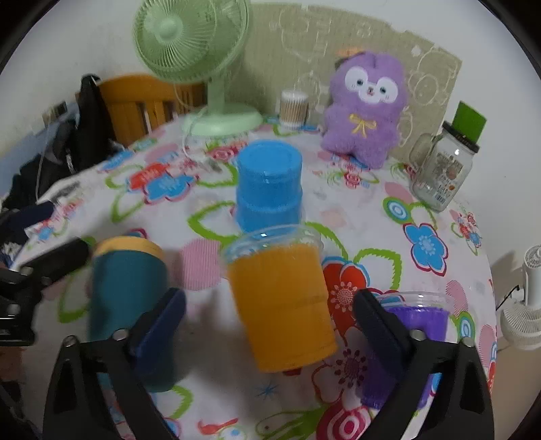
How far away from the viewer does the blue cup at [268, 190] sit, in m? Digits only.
0.16
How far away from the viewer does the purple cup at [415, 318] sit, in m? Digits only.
0.10
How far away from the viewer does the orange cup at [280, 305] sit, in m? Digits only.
0.11
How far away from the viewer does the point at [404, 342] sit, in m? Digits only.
0.06
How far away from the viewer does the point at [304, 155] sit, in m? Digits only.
0.32
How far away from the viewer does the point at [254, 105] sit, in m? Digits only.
0.44
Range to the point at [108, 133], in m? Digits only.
0.63
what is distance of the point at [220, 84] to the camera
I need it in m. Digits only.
0.32
